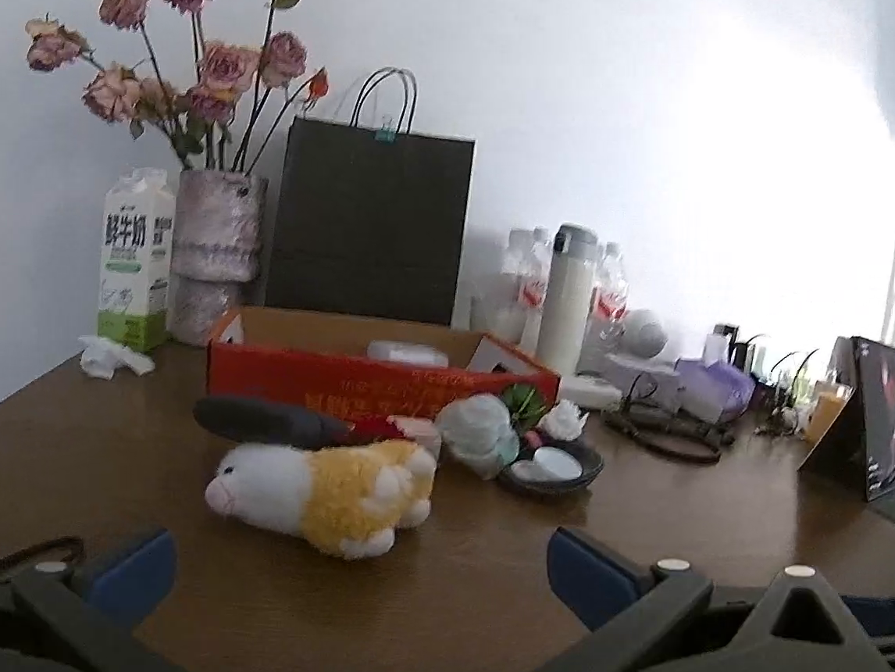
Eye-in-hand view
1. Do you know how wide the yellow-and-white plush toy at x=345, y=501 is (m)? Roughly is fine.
0.06 meters.
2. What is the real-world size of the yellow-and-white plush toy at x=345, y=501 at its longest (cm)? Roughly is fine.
13 centimeters.
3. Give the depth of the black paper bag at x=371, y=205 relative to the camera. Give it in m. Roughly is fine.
0.74 meters.
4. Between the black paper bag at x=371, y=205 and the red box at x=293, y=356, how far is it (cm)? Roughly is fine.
33 centimeters.
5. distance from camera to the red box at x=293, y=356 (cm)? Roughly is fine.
50 centimeters.
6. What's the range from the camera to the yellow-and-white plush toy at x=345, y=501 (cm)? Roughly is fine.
30 centimeters.
